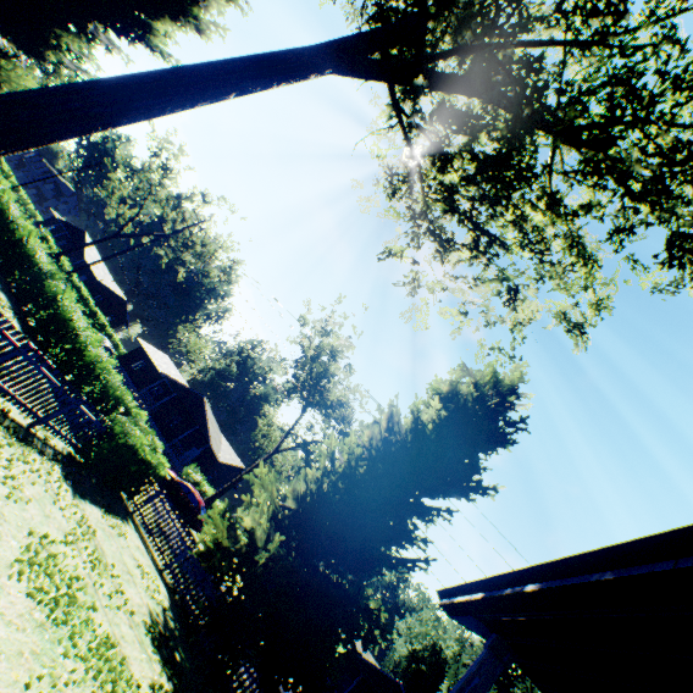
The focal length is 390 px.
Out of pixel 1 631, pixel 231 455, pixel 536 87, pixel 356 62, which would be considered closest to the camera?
pixel 1 631

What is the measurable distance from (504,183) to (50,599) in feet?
34.1

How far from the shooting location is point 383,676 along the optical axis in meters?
33.2

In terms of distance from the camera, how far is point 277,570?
10.9 meters

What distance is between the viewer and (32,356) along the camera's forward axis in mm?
8882

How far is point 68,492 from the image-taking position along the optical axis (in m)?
9.84

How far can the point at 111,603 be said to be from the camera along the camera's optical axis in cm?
823

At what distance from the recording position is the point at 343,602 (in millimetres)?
11050

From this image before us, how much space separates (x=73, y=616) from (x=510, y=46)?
466 inches

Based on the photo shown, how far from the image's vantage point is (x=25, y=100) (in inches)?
185

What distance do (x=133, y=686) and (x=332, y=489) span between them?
666cm

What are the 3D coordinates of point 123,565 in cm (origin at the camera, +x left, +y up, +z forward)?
(598, -591, 1031)

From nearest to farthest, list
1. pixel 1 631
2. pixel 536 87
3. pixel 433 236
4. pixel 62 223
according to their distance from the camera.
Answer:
pixel 1 631 < pixel 536 87 < pixel 433 236 < pixel 62 223

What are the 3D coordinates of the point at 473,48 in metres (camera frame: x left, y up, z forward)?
(-2.31, 5.37, 7.23)

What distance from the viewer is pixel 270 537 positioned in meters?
11.9

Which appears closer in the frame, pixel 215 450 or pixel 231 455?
pixel 215 450

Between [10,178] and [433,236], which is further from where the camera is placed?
[10,178]

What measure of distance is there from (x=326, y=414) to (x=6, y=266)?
27.3 m

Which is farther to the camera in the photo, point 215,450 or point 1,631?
point 215,450

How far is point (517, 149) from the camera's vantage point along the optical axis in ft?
23.5

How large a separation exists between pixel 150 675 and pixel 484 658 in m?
7.69

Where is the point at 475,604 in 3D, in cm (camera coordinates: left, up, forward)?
(-126, -253, 374)

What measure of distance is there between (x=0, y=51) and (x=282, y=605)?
2771 cm
